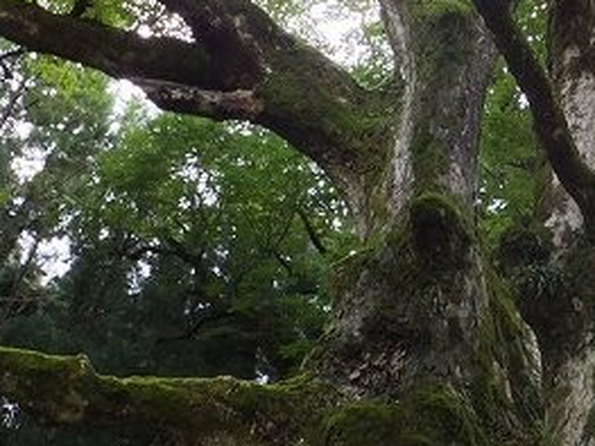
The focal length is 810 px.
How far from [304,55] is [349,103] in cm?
47

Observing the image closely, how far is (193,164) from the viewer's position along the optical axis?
422 inches

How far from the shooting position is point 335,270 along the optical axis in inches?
169

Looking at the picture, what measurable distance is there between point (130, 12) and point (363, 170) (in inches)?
94.4

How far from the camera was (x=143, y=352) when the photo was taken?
1220 cm

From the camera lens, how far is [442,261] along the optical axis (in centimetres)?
399

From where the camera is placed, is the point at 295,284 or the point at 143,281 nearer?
the point at 295,284

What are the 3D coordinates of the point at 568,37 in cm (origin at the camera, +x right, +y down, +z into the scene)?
(171, -117, 482)

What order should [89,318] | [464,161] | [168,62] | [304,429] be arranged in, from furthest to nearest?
[89,318]
[168,62]
[464,161]
[304,429]

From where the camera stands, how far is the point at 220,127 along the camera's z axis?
10474 millimetres

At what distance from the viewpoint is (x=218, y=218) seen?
430 inches

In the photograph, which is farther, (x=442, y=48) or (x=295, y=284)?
(x=295, y=284)

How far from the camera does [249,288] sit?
11.1 meters

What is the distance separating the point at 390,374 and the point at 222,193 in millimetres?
6710

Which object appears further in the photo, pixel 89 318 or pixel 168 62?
pixel 89 318

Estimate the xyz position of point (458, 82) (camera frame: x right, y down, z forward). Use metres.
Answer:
(0.97, -0.85, 4.76)

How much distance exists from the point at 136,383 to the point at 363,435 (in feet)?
3.46

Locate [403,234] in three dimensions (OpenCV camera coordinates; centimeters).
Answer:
(55, 6, 413)

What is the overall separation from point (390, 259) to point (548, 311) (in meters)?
0.86

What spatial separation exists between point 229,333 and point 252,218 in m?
1.95

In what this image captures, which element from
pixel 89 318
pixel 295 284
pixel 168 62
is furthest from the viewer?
pixel 89 318

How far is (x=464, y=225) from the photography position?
400 cm

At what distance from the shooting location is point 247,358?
1164 cm
